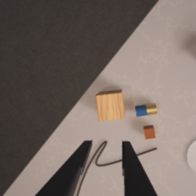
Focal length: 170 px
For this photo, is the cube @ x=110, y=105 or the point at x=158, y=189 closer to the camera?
cube @ x=110, y=105
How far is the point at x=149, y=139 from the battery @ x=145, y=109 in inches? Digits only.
3.4
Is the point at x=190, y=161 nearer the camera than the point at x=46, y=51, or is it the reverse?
point at x=190, y=161
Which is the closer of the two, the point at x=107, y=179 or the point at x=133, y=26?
point at x=107, y=179
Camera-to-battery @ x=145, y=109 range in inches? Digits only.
15.7
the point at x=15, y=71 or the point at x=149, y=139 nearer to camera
point at x=149, y=139
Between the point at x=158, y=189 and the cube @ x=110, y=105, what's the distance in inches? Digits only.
10.5
